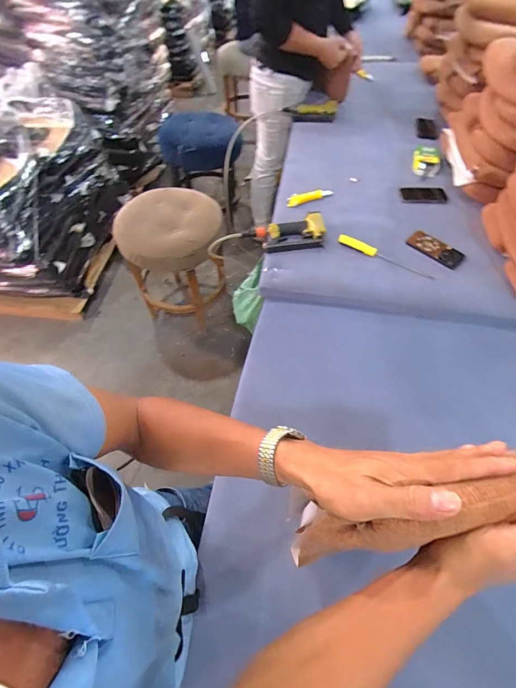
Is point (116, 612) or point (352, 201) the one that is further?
point (352, 201)

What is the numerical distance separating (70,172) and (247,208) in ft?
4.054

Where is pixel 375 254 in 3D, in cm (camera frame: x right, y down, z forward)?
(35.3, -27.0, 97.4)

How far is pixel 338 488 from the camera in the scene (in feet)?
0.867

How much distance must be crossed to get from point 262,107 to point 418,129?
744 millimetres

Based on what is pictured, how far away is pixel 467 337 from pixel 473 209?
22.53 inches

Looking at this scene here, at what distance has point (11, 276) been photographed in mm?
1691

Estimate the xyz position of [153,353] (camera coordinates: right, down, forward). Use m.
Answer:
(-0.561, 0.052, 1.761)

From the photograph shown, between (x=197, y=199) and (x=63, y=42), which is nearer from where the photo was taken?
(x=197, y=199)

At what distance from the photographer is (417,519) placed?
23.6 centimetres

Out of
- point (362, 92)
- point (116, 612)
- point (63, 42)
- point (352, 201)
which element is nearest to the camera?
point (116, 612)

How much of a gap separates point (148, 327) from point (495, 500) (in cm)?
177.0

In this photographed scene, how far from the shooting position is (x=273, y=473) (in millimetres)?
312

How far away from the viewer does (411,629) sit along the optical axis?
24.8 centimetres

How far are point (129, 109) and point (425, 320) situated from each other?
2.527 m

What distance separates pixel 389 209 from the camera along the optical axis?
1.084 metres

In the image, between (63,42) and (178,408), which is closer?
(178,408)

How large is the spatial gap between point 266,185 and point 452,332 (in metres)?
1.503

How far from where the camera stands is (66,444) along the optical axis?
268 millimetres

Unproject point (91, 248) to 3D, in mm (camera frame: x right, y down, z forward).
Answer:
(-1011, -581, 1998)

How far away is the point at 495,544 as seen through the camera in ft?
0.749

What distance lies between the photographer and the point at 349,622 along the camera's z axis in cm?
27.1

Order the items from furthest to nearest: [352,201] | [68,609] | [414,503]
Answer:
[352,201] > [414,503] > [68,609]
